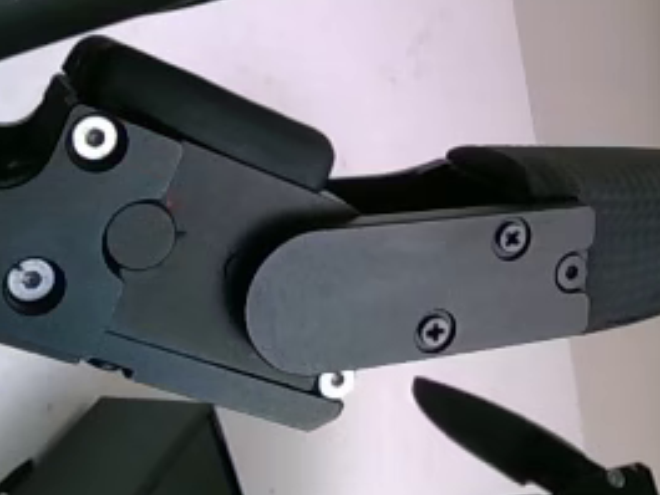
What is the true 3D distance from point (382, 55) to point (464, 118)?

~8.1 centimeters.

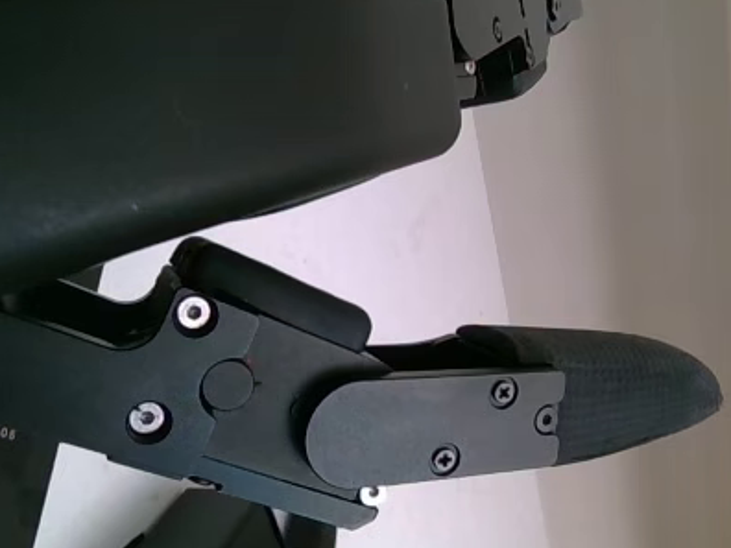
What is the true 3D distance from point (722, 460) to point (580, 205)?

~22.4 centimeters.

